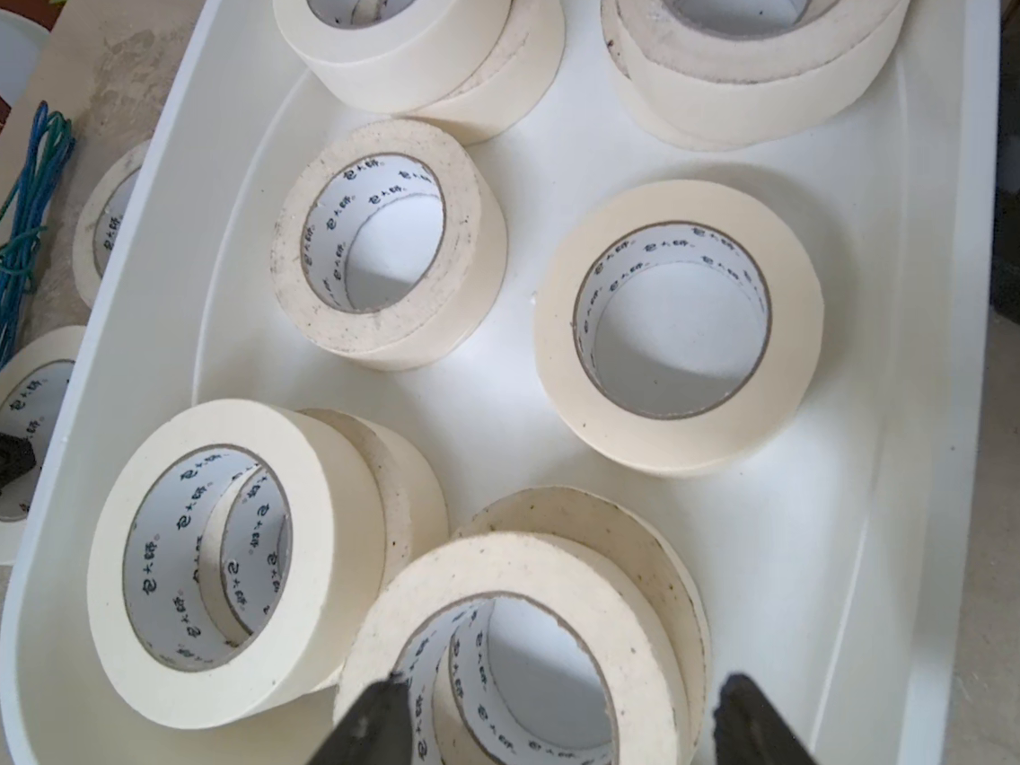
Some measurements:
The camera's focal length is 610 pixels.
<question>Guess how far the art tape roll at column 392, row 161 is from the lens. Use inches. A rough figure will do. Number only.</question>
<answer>12</answer>
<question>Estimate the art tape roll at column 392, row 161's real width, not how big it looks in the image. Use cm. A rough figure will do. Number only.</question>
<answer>11</answer>
